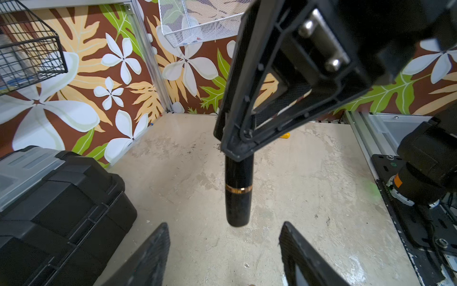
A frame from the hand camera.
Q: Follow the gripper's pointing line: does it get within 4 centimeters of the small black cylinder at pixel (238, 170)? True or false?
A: true
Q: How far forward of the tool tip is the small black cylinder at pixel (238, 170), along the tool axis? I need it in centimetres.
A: 2.1 centimeters
